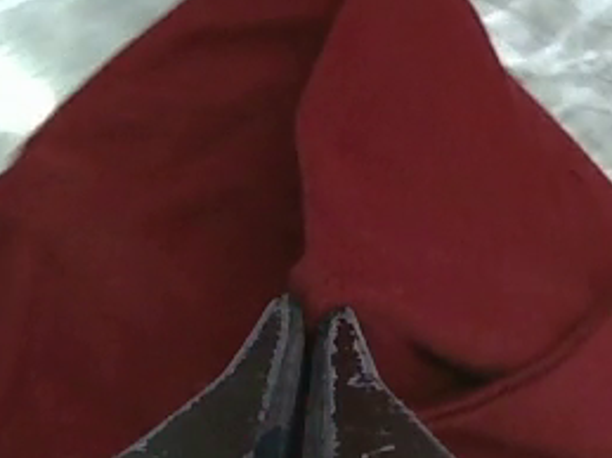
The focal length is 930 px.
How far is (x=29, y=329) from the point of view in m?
0.253

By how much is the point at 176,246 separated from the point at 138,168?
0.024 meters

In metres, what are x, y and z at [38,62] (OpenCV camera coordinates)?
(-0.073, -0.046, 0.258)

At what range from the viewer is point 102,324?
0.254 meters

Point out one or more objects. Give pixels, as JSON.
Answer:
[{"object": "cloth", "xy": [381, 185]}]

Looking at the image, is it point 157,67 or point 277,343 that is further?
point 157,67

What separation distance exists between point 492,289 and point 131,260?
0.098 m

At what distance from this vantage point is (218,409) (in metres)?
0.099

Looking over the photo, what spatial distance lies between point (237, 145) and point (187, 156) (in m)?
0.014

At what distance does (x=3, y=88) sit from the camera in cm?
25.5

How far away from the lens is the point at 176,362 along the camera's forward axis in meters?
0.255

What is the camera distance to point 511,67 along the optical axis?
308 mm

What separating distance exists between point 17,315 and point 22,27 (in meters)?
0.078

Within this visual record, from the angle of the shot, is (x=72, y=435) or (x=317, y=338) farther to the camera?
(x=72, y=435)

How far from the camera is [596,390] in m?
0.262

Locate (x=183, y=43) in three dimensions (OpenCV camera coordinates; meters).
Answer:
(-0.034, -0.052, 0.262)

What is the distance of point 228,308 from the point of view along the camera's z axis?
25.6cm
